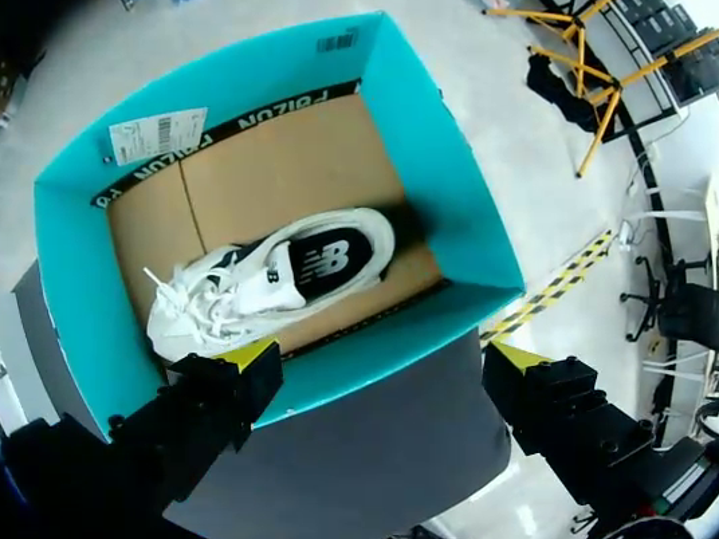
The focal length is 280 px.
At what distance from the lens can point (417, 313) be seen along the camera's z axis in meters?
0.279

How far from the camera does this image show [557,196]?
1.272m

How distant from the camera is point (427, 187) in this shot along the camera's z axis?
0.911 feet

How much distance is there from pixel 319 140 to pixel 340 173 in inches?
2.03

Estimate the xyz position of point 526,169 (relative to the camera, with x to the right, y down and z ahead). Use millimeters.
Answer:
(875, -517, 1241)

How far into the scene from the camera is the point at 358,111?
32.6 centimetres

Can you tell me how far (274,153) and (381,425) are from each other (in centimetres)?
37.6

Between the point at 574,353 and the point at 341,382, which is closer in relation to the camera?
the point at 341,382

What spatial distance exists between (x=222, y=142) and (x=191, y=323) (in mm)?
224

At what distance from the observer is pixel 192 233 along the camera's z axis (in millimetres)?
303

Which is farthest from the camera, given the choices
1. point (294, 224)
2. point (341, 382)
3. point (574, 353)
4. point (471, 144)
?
point (574, 353)

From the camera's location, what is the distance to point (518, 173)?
1.232 meters

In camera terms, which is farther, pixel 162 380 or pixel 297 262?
pixel 162 380

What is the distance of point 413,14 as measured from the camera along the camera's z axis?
45.25 inches

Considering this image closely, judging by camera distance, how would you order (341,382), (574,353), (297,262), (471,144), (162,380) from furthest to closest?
(574,353)
(471,144)
(162,380)
(297,262)
(341,382)

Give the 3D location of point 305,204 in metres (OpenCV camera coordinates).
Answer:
(-0.064, -0.075, 0.322)

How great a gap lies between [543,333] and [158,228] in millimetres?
1617

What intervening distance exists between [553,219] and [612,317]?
0.922m

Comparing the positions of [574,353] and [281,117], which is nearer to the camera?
[281,117]

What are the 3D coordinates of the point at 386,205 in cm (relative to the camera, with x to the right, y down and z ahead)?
(3.2, -7.6, 33.1)

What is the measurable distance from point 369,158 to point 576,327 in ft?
5.459

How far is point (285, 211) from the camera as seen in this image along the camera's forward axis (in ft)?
1.049

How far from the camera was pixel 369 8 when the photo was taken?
1114 mm
